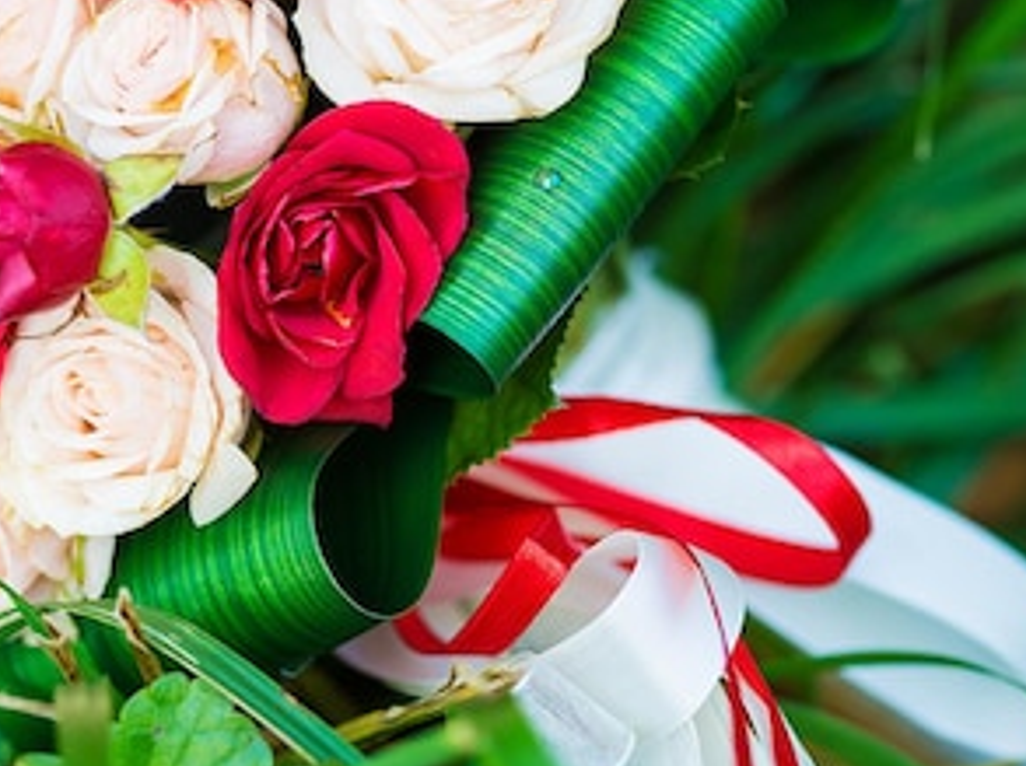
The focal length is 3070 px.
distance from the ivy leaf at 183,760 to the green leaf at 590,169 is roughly 10.5 centimetres
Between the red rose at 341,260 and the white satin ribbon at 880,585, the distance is 13.5 centimetres.
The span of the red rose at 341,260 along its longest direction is 4.9 centimetres.
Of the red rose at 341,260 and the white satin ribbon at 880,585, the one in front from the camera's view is the red rose.
